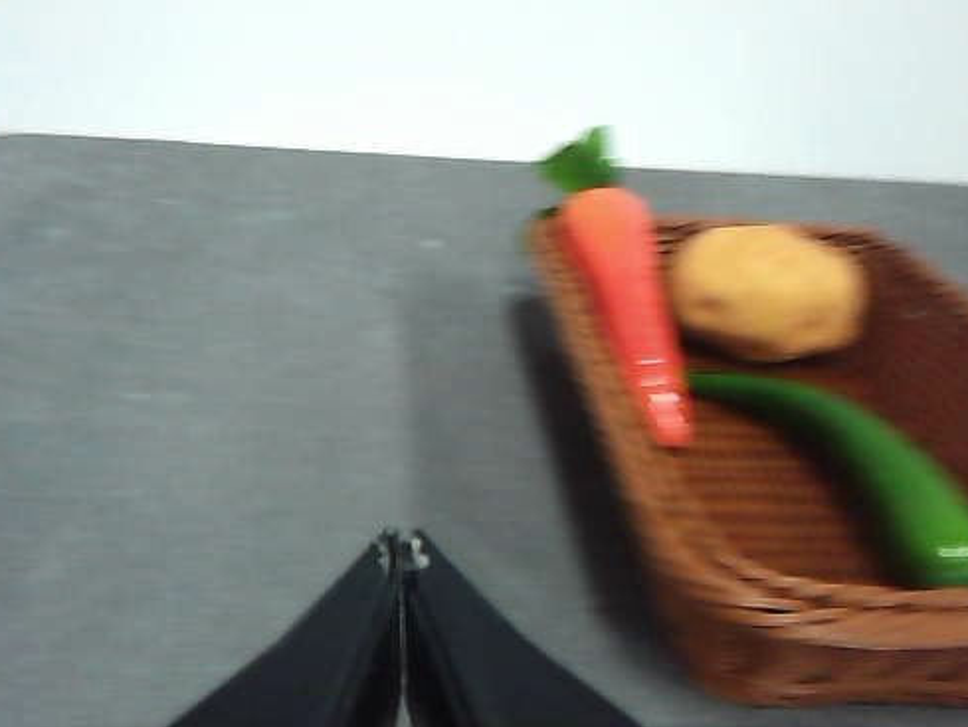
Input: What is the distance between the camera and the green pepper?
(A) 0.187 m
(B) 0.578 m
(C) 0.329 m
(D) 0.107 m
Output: (C)
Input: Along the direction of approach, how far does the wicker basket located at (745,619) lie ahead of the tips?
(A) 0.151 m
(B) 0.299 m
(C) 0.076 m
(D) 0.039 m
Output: (C)
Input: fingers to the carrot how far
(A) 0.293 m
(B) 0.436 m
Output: (A)
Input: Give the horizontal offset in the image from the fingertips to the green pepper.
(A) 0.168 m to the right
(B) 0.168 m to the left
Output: (A)
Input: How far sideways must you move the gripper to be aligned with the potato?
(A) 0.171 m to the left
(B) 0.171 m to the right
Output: (B)
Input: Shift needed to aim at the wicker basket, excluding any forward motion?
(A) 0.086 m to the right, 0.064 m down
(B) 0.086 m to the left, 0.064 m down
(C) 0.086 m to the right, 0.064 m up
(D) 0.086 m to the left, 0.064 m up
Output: (A)
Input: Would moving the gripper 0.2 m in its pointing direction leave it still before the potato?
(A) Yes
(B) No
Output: (A)
